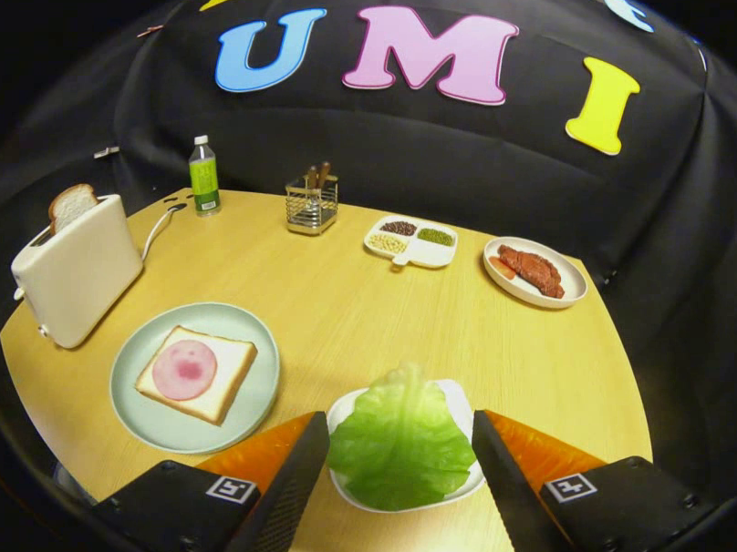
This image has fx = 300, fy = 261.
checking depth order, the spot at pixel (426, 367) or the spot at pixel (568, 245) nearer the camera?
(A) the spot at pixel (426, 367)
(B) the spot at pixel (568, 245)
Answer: (A)
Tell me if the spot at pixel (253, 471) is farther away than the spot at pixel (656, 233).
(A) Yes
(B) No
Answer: (B)
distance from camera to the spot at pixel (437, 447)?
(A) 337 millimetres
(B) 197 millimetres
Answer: (B)
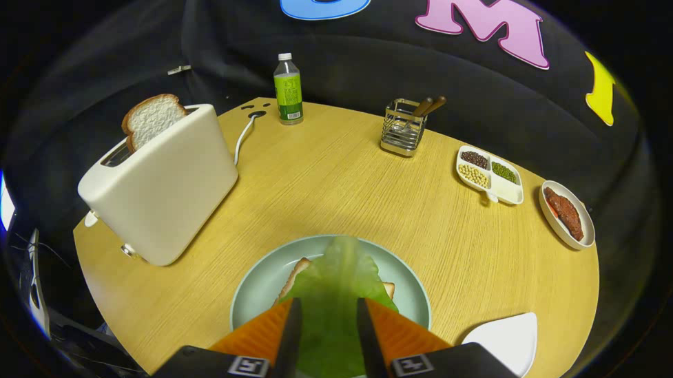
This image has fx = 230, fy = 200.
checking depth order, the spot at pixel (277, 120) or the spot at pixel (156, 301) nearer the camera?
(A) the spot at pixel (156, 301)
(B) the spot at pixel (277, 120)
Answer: (A)
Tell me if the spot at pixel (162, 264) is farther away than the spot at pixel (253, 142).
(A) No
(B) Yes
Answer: (A)
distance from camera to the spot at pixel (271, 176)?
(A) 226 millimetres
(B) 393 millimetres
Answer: (B)
